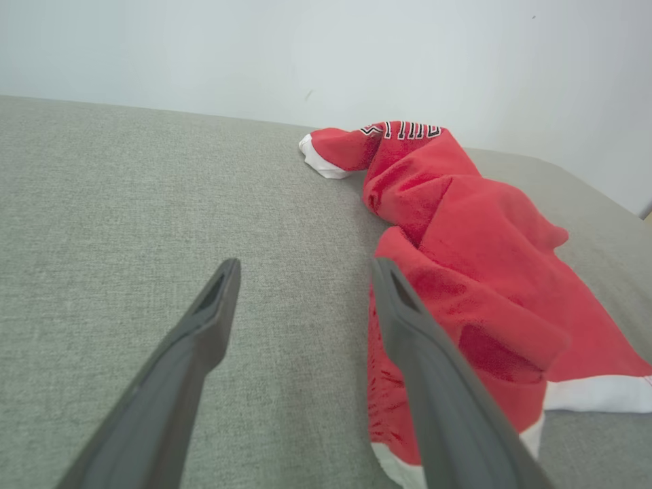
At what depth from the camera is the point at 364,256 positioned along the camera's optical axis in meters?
0.229

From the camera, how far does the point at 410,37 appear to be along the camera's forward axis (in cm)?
57.6

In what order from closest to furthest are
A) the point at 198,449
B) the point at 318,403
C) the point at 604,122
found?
the point at 198,449, the point at 318,403, the point at 604,122

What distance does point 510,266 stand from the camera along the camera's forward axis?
0.534ft

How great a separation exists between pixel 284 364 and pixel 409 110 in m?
0.624

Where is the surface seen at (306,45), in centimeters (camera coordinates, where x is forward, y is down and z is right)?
(53.2, -31.8, -3.1)

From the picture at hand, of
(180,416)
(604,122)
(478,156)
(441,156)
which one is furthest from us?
(604,122)

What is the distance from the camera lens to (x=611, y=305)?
273mm

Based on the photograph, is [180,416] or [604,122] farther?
[604,122]

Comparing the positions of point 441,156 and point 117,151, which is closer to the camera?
point 441,156

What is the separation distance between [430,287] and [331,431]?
7.8 cm

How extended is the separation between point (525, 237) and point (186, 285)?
0.186 m

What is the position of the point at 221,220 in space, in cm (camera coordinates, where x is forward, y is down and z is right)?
(21.5, -1.6, -7.0)

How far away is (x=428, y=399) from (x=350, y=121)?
623 millimetres

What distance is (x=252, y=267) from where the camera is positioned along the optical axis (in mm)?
192

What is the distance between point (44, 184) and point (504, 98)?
2.614 feet

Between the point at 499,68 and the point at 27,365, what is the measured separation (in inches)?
31.94

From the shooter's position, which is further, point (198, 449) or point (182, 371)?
point (198, 449)

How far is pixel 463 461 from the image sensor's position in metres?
0.056

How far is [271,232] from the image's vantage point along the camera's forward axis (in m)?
0.220

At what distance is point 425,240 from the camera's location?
7.11 inches

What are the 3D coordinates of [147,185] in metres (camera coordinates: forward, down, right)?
(0.223, -0.042, -0.126)

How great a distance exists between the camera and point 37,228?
170 mm
